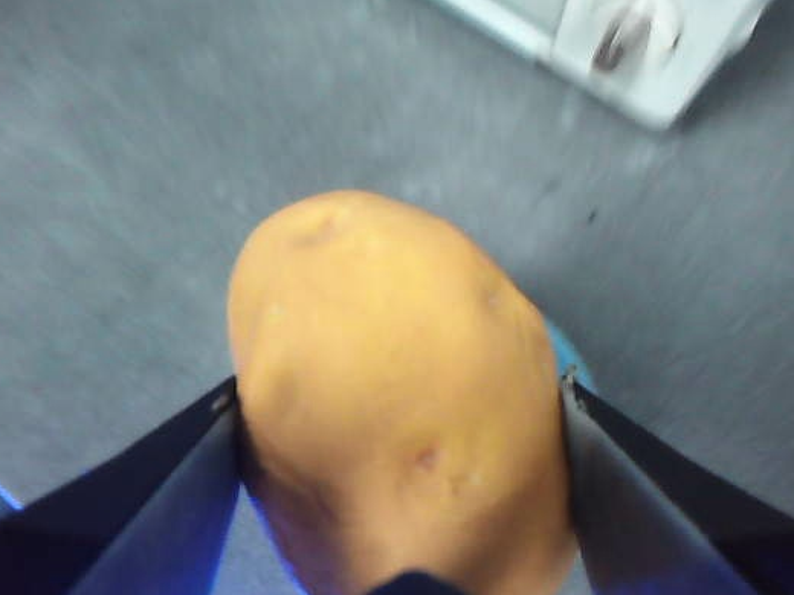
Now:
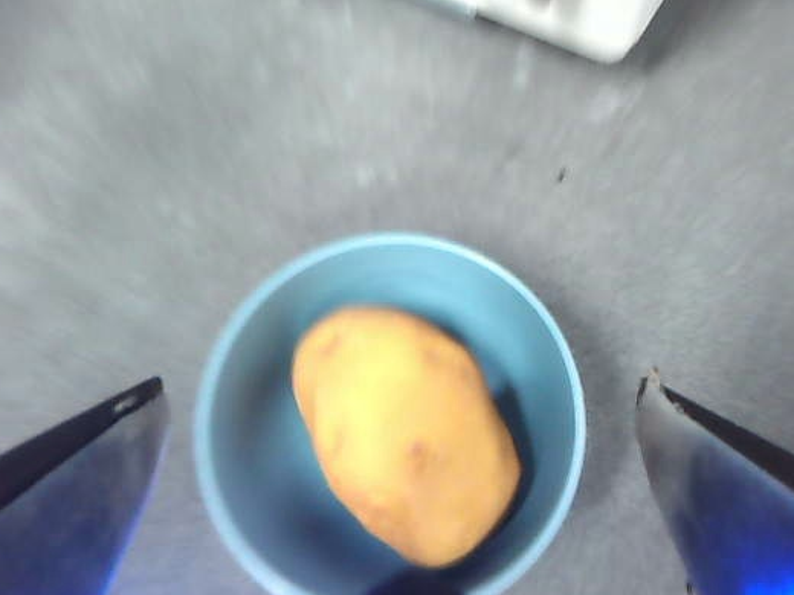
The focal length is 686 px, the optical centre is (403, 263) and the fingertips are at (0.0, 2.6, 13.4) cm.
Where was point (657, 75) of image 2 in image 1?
[692, 135]
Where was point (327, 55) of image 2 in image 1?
[388, 69]
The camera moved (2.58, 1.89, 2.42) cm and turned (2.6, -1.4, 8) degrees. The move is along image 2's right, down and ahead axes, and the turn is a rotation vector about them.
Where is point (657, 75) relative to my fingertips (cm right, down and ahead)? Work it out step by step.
Match in image 1: (692, 135)
Lens distortion: small
Corrected for the turn = (692, 135) rotated by (-2.6, 1.4, -8) degrees = (691, 126)
Disparity in y = 126 - 75 = 51 px
Pixels from centre = 126 - 263 = -137 px
Depth = (focal length · move down - pixels from centre · move ahead) / disparity = (686 · 1.89 - (-137) · 2.42) / 51 = (1296.54 - (-331.54)) / 51 = 1628.08 / 51 = 31.9 cm
Right of the camera = (x - centre x) · depth / focal length = (657 - 403) · 31.9 / 686 = 11.8 cm
Down from the camera = (y - centre y) · depth / focal length = (75 - 263) · 31.9 / 686 = -8.7 cm
Offset = (right, down, depth) - fingertips = (11.8, -8.7, 31.9) - (0.0, 2.6, 13.4) = (11.8, -11.3, 18.5) cm
Would closing now pinch that exact spot? no
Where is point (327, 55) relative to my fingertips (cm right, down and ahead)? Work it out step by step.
Match in image 1: (388, 69)
Lens distortion: small
Corrected for the turn = (388, 69) rotated by (-2.6, 1.4, -8) degrees = (380, 105)
Disparity in x = 380 - 327 = 53 px
Pixels from centre = 380 - 403 = -23 px
Depth = (focal length · move right - pixels from centre · move ahead) / disparity = (686 · 2.58 - (-23) · 2.42) / 53 = (1769.88 - (-55.66)) / 53 = 1825.54 / 53 = 34.4 cm
Right of the camera = (x - centre x) · depth / focal length = (327 - 403) · 34.4 / 686 = -3.8 cm
Down from the camera = (y - centre y) · depth / focal length = (55 - 263) · 34.4 / 686 = -10.4 cm
Offset = (right, down, depth) - fingertips = (-3.8, -10.4, 34.4) - (0.0, 2.6, 13.4) = (-3.8, -13.0, 21.0) cm
Would closing now pinch that exact spot? no
